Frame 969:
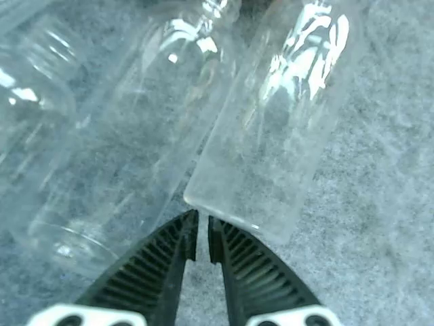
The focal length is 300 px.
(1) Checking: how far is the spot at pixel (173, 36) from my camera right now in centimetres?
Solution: 13.4 cm
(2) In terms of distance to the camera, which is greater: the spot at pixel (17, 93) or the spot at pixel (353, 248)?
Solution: the spot at pixel (353, 248)
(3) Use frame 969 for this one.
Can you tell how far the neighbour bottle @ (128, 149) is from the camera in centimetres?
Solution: 12.7 cm
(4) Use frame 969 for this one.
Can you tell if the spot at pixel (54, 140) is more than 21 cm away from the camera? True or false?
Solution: false
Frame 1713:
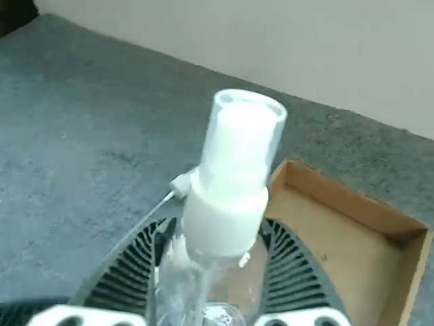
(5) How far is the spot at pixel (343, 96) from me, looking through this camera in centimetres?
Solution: 41.3 cm
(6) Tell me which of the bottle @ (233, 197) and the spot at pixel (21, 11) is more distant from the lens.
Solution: the spot at pixel (21, 11)
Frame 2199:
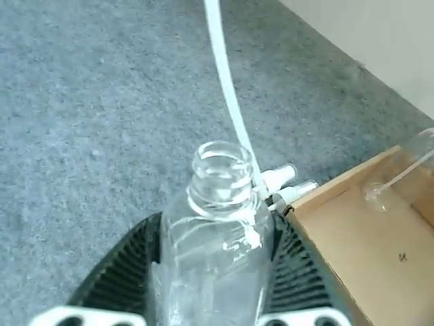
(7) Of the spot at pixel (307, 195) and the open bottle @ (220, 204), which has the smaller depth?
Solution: the open bottle @ (220, 204)
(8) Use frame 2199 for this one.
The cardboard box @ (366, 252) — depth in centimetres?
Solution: 27.4 cm
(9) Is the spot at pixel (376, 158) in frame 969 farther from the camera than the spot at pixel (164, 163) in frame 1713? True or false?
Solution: false
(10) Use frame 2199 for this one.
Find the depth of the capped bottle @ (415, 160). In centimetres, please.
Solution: 25.2 cm
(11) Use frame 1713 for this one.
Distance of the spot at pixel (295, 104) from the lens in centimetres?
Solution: 43.7 cm
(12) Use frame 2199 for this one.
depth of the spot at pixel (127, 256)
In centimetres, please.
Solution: 9.7 cm
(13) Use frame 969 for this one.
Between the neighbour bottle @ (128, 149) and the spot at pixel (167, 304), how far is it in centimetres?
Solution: 6.6 cm
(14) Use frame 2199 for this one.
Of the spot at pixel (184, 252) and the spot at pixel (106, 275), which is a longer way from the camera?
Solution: the spot at pixel (184, 252)
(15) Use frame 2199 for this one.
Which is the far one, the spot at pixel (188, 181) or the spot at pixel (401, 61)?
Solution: the spot at pixel (401, 61)
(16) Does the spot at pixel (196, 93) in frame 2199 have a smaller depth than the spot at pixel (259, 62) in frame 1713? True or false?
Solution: true
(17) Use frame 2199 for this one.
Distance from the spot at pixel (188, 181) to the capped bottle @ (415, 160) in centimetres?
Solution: 19.3 cm
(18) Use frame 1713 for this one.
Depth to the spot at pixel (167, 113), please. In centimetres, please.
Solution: 43.5 cm
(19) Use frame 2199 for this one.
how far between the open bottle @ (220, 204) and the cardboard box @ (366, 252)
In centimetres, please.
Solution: 21.5 cm
